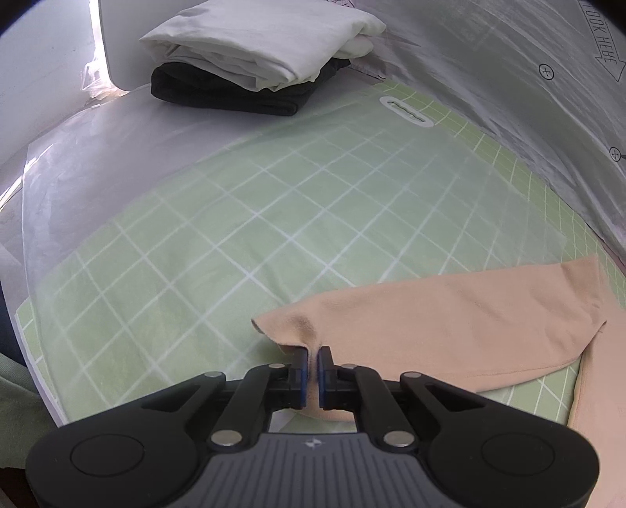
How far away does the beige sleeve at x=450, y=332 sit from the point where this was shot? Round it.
Maybe 8 in.

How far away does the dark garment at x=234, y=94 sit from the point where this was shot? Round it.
Maybe 12 in.

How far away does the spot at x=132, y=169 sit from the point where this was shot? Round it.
Maybe 10 in.

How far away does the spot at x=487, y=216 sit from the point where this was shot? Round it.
Maybe 12 in.

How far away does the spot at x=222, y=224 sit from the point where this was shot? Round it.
Maybe 9 in.

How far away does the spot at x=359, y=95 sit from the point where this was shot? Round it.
Maybe 16 in.

